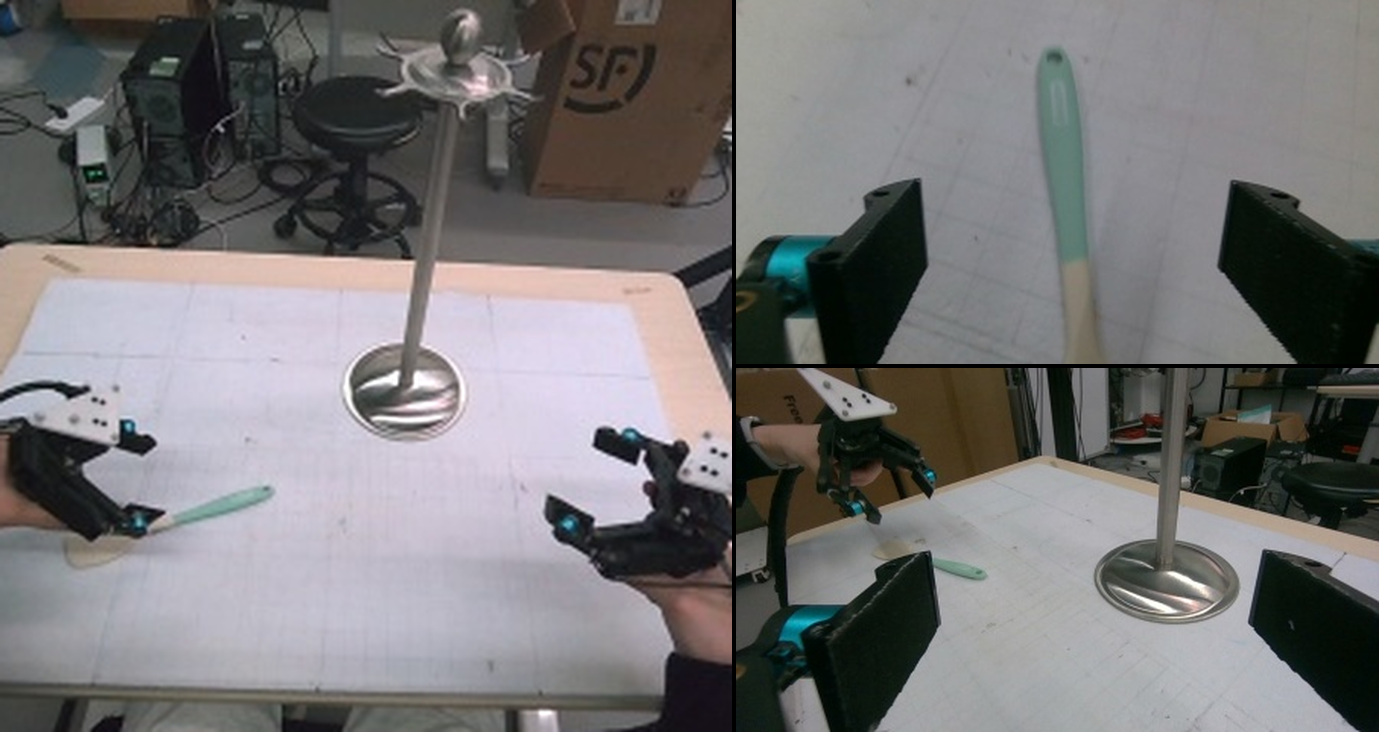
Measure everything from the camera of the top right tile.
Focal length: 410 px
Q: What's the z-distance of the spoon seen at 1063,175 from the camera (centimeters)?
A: approx. 18.2 centimeters
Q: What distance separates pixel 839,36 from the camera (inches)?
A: approx. 8.3 inches
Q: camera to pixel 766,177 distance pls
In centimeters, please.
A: approx. 18.0 centimeters
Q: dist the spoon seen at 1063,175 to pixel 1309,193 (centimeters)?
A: approx. 10.7 centimeters
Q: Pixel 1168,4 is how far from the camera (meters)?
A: approx. 0.223 meters
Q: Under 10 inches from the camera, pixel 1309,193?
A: yes
